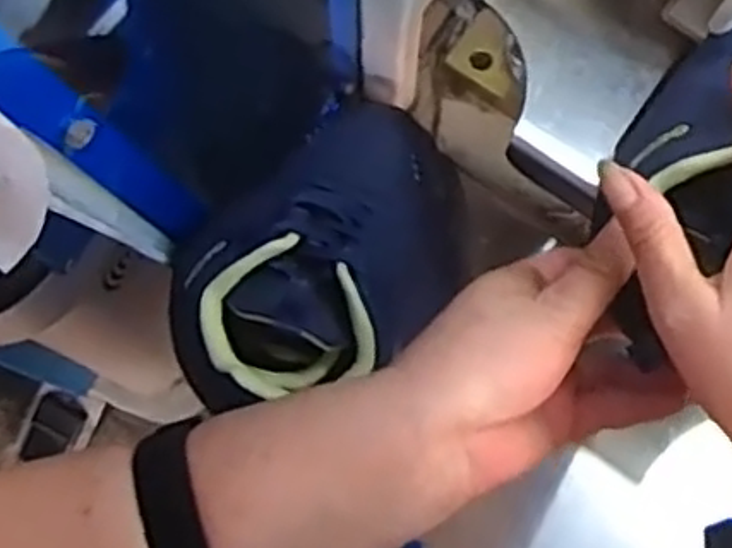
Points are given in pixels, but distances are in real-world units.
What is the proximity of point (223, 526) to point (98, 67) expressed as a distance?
30.8cm

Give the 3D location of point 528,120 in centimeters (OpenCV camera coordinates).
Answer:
(7.7, -7.3, 46.5)

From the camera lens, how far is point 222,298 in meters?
0.455

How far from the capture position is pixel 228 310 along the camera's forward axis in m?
0.462

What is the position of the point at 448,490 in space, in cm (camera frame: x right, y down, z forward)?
(3.1, 8.1, 37.2)

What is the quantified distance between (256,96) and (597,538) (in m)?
0.451

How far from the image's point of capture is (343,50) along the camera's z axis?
1.863 feet

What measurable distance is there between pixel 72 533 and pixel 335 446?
0.334ft

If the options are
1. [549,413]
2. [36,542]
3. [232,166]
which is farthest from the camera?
[232,166]

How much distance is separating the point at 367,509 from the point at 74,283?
14.87 inches

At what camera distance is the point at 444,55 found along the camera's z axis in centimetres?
67.3

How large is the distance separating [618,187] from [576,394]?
0.100m

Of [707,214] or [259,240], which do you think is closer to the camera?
[707,214]

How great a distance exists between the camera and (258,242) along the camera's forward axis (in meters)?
0.453

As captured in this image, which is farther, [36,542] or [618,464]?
[618,464]

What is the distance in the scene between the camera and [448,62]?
659 millimetres

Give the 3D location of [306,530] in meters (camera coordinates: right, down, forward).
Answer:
(-0.021, 0.092, 0.361)

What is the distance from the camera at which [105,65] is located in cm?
56.2

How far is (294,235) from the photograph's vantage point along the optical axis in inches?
18.21

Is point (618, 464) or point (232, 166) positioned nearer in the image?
point (232, 166)

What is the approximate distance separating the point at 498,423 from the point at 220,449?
0.103 m

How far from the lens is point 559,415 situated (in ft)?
1.375

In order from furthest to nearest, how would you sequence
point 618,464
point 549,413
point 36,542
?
point 618,464 > point 549,413 > point 36,542
